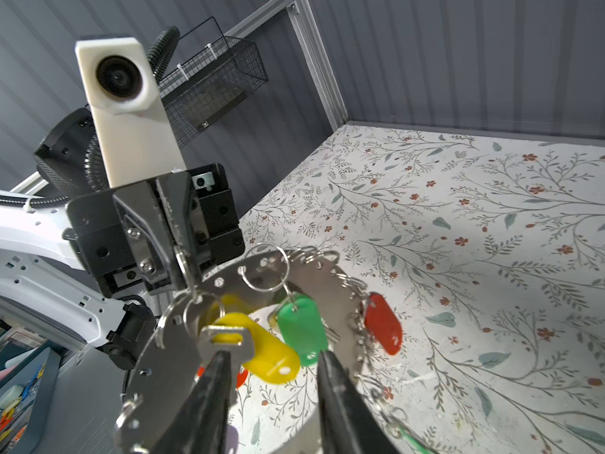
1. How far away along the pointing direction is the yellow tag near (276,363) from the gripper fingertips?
Around 1.1 cm
